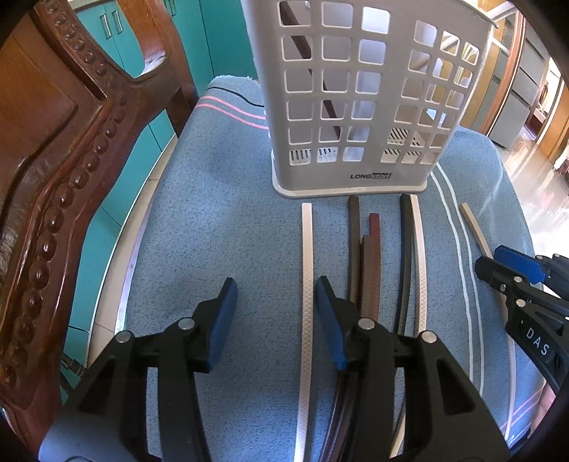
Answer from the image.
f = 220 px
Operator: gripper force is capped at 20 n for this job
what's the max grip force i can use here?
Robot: 20 n
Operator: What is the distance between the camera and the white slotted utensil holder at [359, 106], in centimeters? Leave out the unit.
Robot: 9.5
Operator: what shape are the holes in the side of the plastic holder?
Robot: mostly rounded squares
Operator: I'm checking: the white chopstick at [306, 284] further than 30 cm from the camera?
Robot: No
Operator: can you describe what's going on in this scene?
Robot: several light and dark sticks are laid out on a blue padded seat, in front of a pale plastic holder with openings in its sides. black gripper fingers reach in from the bottom, and another black device is at the right edge. there's carved brown wood on the left and teal cabinets behind.
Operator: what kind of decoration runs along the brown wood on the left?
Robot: a row of carved, bead-like bumps
